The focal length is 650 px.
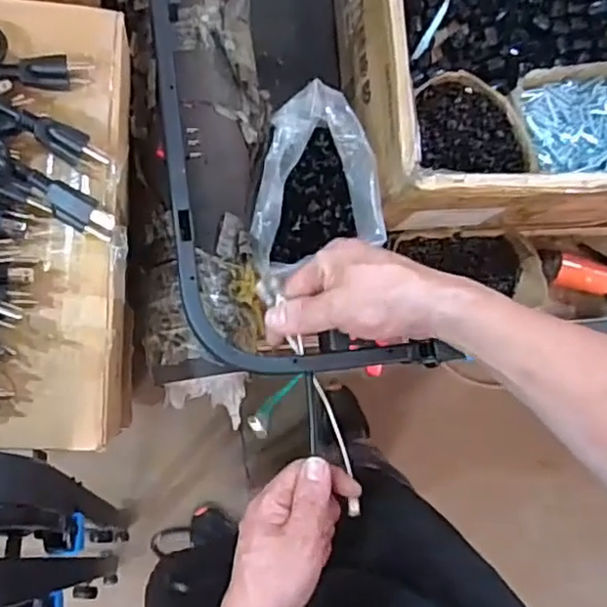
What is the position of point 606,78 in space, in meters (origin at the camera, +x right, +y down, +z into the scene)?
(0.349, -0.262, 0.807)

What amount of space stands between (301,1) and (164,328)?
50.6 cm

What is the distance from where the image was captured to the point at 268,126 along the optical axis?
0.65 metres

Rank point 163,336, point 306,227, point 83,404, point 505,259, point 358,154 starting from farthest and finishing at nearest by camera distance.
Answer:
point 505,259 → point 306,227 → point 358,154 → point 163,336 → point 83,404

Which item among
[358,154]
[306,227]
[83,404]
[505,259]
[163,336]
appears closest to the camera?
[83,404]

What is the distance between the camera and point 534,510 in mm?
1605

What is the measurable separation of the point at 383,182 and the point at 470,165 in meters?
0.14

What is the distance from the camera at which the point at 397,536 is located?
757 mm

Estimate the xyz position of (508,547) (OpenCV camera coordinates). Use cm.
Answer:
(49.5, 60.5, 165.7)

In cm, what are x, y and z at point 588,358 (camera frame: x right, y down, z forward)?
(17.0, 3.4, 41.4)

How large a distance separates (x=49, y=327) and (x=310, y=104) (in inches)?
13.02

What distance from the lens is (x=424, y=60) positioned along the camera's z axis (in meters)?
0.79

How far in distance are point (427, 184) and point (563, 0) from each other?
1.301 ft

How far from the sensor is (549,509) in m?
1.57

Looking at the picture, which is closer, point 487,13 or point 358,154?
point 358,154

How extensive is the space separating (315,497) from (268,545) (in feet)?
0.17

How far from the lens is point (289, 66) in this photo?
82.6 centimetres

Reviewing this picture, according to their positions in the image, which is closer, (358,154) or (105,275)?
(105,275)

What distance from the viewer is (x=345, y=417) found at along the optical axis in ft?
4.55

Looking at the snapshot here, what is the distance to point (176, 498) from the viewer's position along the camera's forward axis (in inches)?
52.09

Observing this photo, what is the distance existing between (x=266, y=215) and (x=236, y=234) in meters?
0.06

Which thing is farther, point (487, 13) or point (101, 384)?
point (487, 13)

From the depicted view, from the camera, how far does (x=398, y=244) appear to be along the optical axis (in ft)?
2.54
